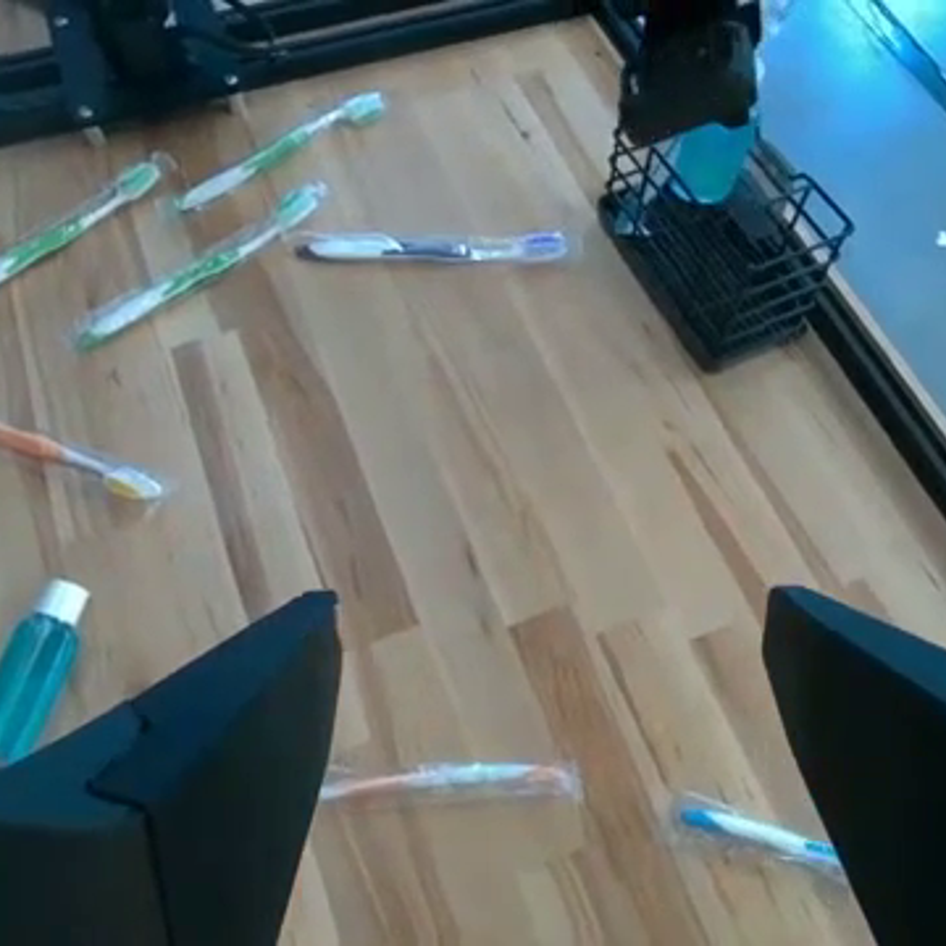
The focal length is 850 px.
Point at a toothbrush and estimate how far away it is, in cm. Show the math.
Pixel: (130, 311)
Endpoints: (74, 345), (325, 191)
Size in the image = sqrt((325 - 74)**2 + (345 - 191)**2) = 294 px
Physical size ~ 20.4 cm
Distance from the camera = focal length * physical size / size in the image = 850 * 20.4 / 294 = 59.0 cm
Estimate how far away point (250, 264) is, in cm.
58.7
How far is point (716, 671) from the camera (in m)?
0.47
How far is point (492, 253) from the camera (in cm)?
59.8
